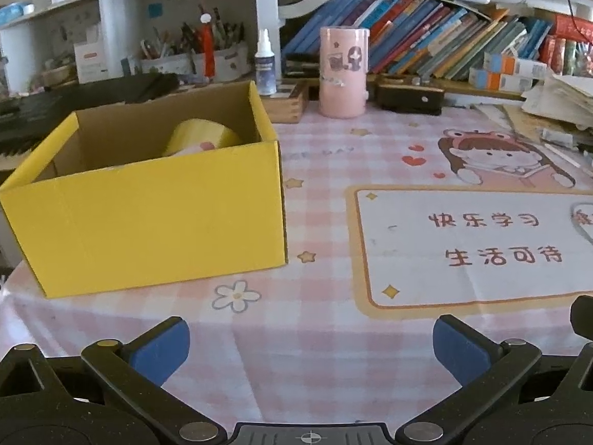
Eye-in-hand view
**Question:** What's the distance from my viewpoint to the yellow roll? Answer in a sentence.
**Answer:** The depth of the yellow roll is 37.9 cm.

**Question:** Work out whether the pink cylinder cup or the pink checked tablecloth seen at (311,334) is the more distant one. Answer in a sentence.
**Answer:** Of the pink cylinder cup and the pink checked tablecloth, the camera is farther from the pink cylinder cup.

**Question:** Depth-wise, the yellow cardboard box or the keyboard: which comes first? Answer in a sentence.
**Answer:** Of the keyboard and the yellow cardboard box, the one nearer the lens is the yellow cardboard box.

**Question:** What's the pink cylinder cup's width? Answer in a sentence.
**Answer:** The real-world width of the pink cylinder cup is close to 8.3 cm.

